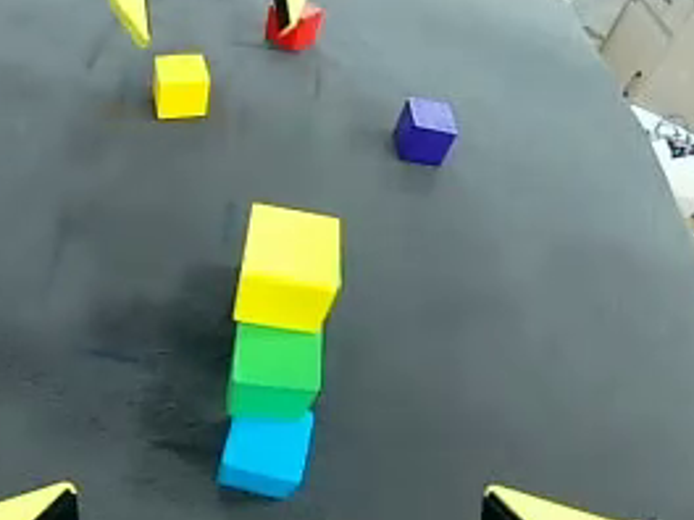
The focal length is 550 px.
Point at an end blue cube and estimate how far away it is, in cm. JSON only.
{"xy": [266, 453], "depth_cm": 20.0}
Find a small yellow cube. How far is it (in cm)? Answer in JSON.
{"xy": [180, 72], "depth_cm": 31.4}
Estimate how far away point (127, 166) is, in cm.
30.5
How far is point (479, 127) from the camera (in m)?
0.388
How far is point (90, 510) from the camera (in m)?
0.203
